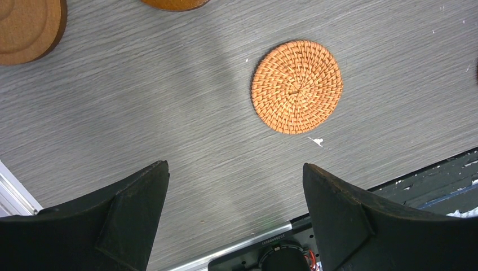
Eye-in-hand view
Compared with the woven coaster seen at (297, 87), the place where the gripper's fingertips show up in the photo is lower.
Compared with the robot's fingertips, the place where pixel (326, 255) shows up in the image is lower.
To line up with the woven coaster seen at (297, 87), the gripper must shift right.
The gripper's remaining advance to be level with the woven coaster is 12.2 cm.
